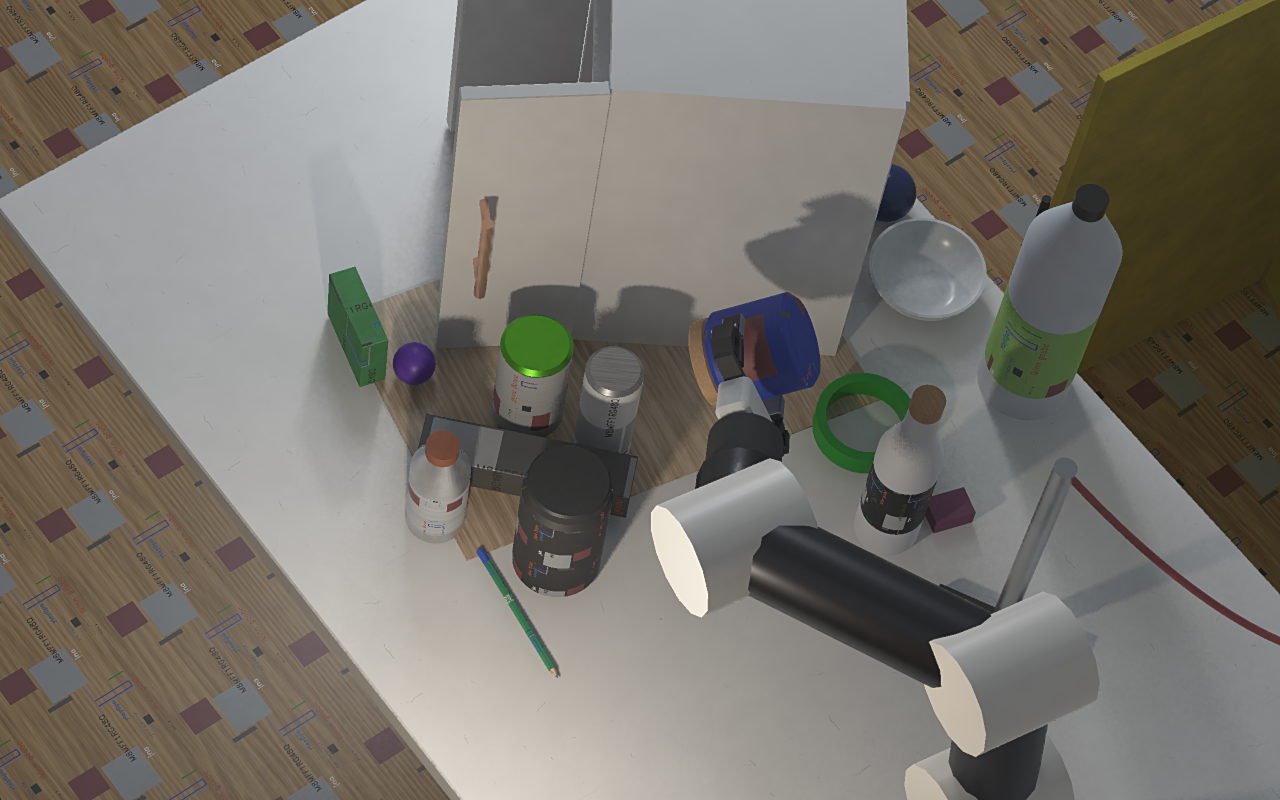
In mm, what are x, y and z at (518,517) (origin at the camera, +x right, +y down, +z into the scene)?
(-107, 104, 3093)

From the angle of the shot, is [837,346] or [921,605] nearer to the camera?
[921,605]

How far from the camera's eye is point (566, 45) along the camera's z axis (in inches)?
131.18

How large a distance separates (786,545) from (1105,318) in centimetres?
157.3

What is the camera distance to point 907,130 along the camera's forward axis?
4.595 meters

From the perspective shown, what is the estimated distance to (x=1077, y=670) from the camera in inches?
108.93

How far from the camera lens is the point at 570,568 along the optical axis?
3.103 meters

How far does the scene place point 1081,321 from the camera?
3.158 m

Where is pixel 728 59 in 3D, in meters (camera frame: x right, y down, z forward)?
(0.075, -0.289, 2.978)

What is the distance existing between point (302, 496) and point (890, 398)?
1.827 feet

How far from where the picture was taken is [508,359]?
313.6 centimetres

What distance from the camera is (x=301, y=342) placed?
10.717ft

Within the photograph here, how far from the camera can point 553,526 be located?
304.2cm

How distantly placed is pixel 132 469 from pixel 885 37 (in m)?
1.520

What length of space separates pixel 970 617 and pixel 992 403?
54.6 centimetres

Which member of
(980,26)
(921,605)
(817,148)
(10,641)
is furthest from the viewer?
(980,26)

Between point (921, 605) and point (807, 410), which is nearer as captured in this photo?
point (921, 605)
